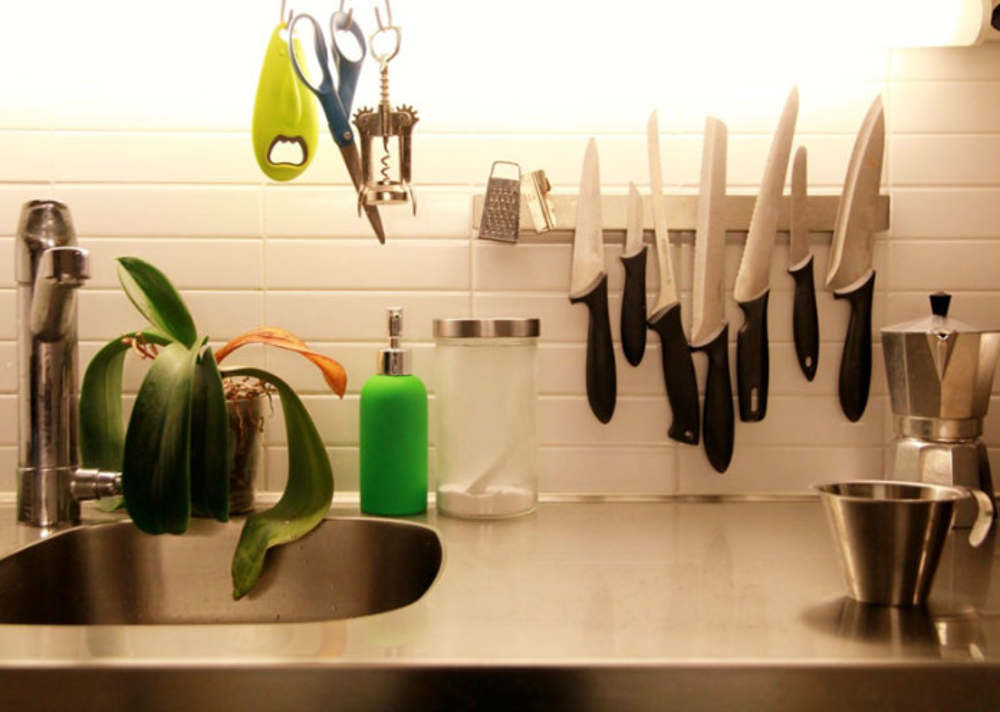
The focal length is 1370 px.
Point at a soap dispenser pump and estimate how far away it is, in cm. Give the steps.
Location: (394, 432)
Edge pixels: (392, 516), (394, 307)
Size in pixels = sqrt((394 - 392)**2 + (516 - 307)**2) = 209 px
Physical size ~ 18.8 cm
Distance from the camera = focal length * physical size / size in pixels = 1370 * 18.8 / 209 = 123.2 cm
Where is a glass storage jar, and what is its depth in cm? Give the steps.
Location: (486, 417)
Edge pixels: (486, 319), (487, 517)
Size in pixels = sqrt((487 - 486)**2 + (517 - 319)**2) = 198 px
Physical size ~ 18.0 cm
Distance from the camera = focal length * physical size / size in pixels = 1370 * 18.0 / 198 = 124.5 cm
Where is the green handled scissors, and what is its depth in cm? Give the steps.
Location: (338, 94)
Edge pixels: (315, 19), (378, 240)
Size in pixels = sqrt((378 - 315)**2 + (240 - 19)**2) = 230 px
Physical size ~ 20.2 cm
Distance from the camera = focal length * physical size / size in pixels = 1370 * 20.2 / 230 = 120.3 cm
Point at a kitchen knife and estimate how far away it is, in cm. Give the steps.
Location: (711, 300)
Edge pixels: (709, 116), (717, 470)
Size in pixels = sqrt((717 - 709)**2 + (470 - 116)**2) = 354 px
Physical size ~ 33.5 cm
Distance from the camera = focal length * physical size / size in pixels = 1370 * 33.5 / 354 = 129.6 cm
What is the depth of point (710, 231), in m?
1.292
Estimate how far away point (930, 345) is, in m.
1.187
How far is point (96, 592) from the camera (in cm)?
118.3
